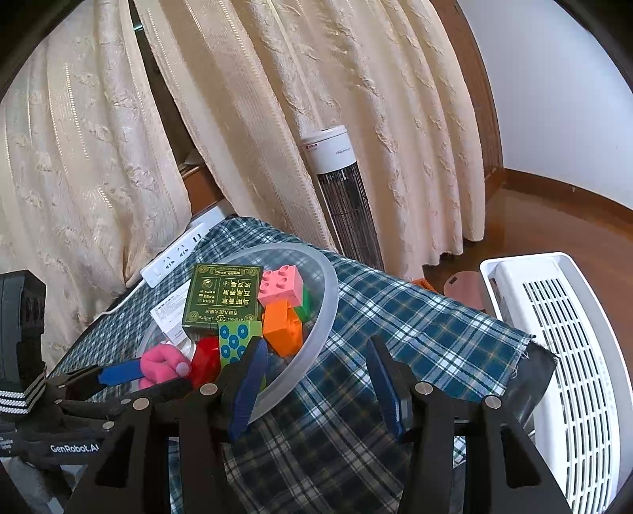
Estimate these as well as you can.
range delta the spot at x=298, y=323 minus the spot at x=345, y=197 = -40cm
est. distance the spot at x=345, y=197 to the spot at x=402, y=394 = 58cm
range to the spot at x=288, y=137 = 45cm
